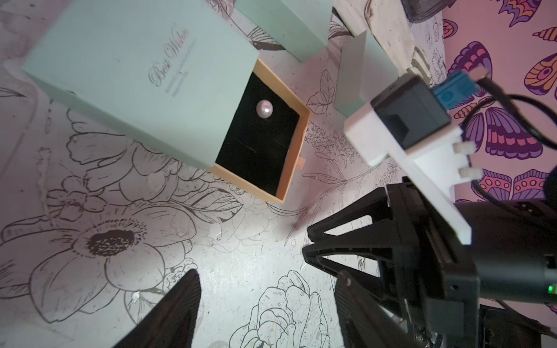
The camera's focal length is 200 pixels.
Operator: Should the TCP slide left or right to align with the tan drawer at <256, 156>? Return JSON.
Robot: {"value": "left"}
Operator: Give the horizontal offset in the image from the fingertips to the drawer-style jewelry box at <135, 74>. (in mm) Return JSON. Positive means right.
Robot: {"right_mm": -71}
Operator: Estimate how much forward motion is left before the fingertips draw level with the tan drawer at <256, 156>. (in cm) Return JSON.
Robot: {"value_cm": 8.8}
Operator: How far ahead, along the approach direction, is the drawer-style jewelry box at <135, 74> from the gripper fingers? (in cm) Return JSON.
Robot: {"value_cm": 5.3}
